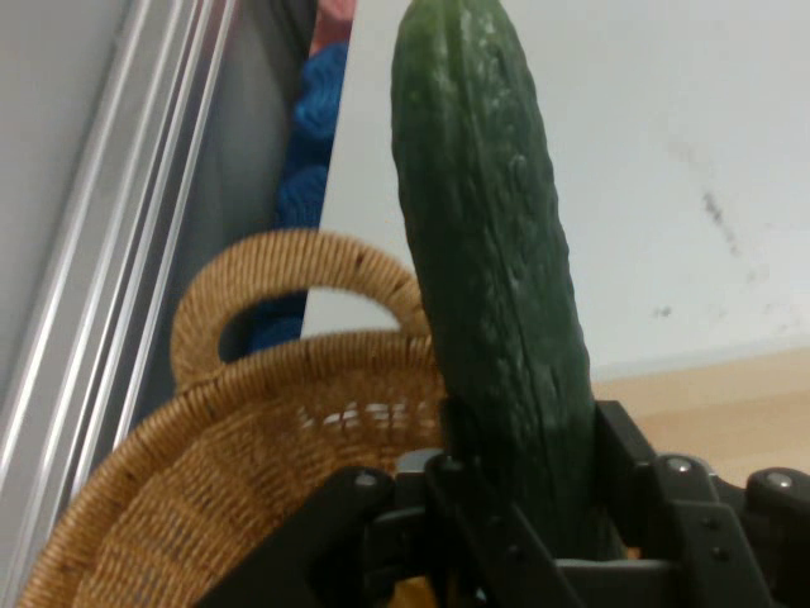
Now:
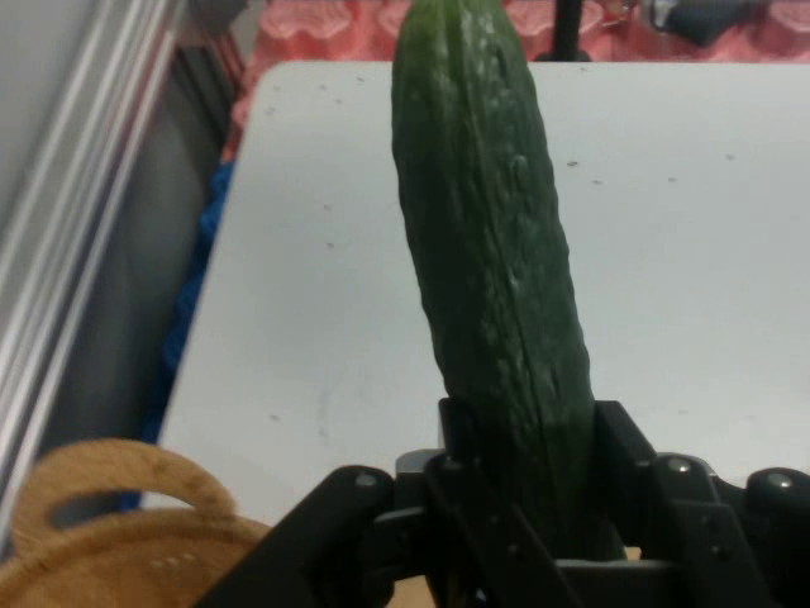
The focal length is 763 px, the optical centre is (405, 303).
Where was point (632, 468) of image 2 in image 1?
on the gripper
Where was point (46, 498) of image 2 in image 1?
[221, 302]
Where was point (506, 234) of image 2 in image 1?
moved
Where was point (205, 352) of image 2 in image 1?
[344, 204]
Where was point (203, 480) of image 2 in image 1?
[403, 284]
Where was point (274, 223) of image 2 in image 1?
hidden
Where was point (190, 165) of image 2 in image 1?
[279, 54]
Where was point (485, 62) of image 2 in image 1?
moved
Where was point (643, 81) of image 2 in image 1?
out of view
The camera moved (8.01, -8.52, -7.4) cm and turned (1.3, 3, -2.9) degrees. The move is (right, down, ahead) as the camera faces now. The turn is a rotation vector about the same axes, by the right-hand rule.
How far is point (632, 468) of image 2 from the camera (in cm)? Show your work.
Match in image 1: it moves with the camera, so can't triangulate
Estimated depth ≈ 14.3 cm
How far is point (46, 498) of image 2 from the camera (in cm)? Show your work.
Match in image 1: (221, 302)
Lens distortion: small
Without the rotation = (221, 302) rotated by (-1.3, -3, 2.9) degrees = (178, 309)
Parallax in y = 309 - 498 = -189 px
Pixels from centre = 309 - 303 = 6 px
Depth = (focal length × move down - pixels from centre × move ahead) / parallax = (763 × (-8.52) - 6 × (-7.4)) / (-189) = (-6500.76 - (-44.4)) / (-189) = -6456.36 / (-189) = 34.2 cm
